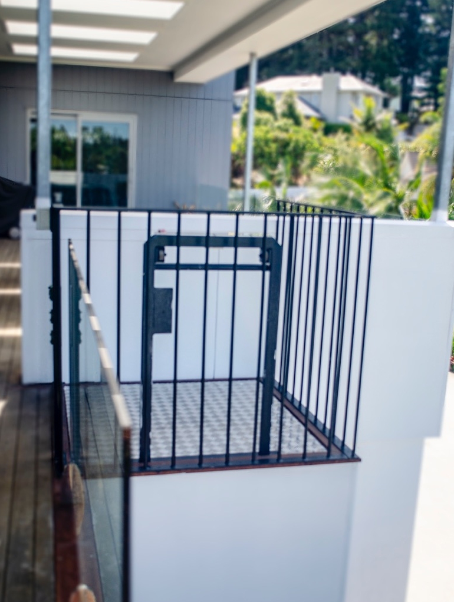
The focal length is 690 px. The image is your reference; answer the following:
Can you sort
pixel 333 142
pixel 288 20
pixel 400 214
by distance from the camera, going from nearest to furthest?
pixel 288 20, pixel 400 214, pixel 333 142

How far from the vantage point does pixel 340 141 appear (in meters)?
21.3

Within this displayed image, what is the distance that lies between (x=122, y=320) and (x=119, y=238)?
0.97 meters

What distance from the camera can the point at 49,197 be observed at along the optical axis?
11.1 ft

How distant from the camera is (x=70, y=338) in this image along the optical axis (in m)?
3.13

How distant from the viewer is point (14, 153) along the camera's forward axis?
3.26 metres

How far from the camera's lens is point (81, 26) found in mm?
5758

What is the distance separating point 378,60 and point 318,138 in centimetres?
734

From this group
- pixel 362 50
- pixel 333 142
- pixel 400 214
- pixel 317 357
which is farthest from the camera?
pixel 362 50

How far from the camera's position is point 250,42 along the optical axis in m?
5.64

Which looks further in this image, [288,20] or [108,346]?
[288,20]

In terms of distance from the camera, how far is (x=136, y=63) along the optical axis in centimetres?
655

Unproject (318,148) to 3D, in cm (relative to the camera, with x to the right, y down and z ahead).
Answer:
(255, -423, 1923)

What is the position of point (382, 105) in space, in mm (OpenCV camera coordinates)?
(6785, -8530, 30125)

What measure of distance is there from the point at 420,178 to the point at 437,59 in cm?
1924

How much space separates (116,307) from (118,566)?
2072 millimetres

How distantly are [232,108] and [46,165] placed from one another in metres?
5.41

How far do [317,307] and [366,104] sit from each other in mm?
19931

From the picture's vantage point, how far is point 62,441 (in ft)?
9.43

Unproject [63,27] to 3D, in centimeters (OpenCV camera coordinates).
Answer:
(-140, -233, 591)

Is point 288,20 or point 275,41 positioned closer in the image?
point 288,20

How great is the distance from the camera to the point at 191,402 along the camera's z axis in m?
3.54

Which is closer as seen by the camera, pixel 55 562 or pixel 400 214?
pixel 55 562
